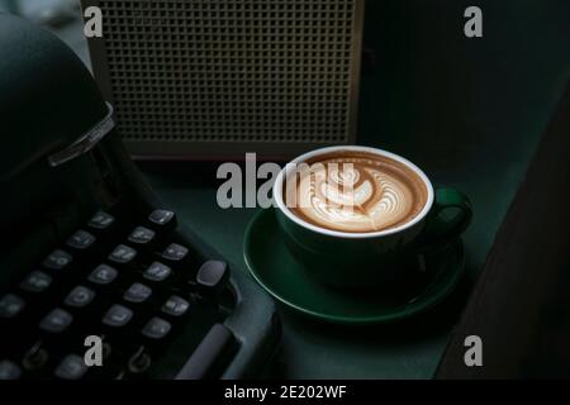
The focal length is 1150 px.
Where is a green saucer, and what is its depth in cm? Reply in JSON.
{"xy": [347, 303], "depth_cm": 78.2}
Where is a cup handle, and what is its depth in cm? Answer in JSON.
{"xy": [447, 217], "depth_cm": 79.9}
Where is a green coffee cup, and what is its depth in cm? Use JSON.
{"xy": [370, 244], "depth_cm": 74.9}
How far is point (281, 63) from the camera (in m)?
0.83
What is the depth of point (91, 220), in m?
0.73
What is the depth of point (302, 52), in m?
0.82
